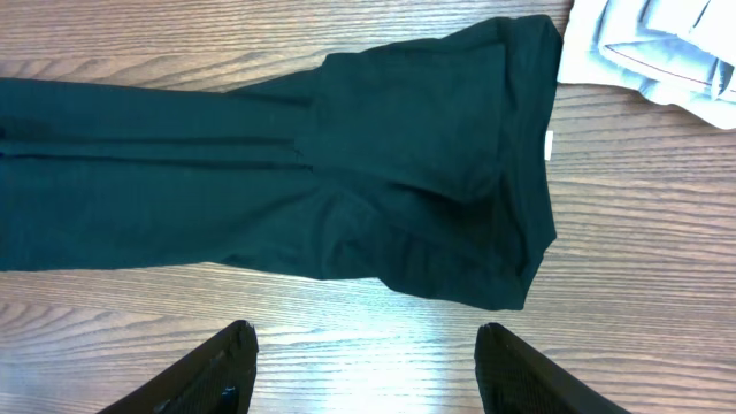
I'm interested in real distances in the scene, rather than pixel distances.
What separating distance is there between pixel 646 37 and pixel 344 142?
0.234m

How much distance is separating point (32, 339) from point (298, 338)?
1.138 feet

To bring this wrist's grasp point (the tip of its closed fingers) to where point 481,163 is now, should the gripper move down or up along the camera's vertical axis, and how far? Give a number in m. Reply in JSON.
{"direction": "up", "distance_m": 0.072}

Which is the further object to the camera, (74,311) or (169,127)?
(74,311)

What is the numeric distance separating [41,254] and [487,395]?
52.4 cm

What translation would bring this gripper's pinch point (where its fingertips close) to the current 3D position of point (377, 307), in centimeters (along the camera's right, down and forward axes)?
(1.4, 7.0, 28.7)

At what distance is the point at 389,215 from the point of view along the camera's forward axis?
0.354 m

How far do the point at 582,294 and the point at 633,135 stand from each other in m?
0.150

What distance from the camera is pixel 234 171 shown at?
0.367 meters

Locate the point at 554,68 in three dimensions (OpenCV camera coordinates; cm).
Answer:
(16.1, -11.6, 31.4)

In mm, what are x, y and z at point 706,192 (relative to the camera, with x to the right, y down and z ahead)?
(295, -11, 319)

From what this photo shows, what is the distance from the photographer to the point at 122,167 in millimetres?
399

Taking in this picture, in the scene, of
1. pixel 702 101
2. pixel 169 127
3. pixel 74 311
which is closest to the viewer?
pixel 702 101

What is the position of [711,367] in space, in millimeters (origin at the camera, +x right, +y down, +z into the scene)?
(316, 148, 337)

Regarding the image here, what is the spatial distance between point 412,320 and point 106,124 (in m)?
0.384

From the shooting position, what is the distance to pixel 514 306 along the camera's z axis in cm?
34.9

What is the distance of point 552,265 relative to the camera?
0.348m

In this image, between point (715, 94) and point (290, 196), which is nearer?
point (715, 94)

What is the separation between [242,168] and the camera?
366 millimetres

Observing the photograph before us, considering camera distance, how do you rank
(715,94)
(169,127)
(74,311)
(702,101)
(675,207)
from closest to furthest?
(715,94) → (702,101) → (675,207) → (169,127) → (74,311)

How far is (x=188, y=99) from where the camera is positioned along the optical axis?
367 mm

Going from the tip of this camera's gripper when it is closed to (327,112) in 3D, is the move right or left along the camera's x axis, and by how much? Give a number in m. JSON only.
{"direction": "left", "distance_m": 0.034}

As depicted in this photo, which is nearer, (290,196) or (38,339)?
(290,196)

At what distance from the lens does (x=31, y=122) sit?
0.406 m

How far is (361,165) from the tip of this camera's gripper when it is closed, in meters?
0.260

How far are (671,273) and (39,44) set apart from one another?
675 millimetres

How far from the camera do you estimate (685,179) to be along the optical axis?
0.320m
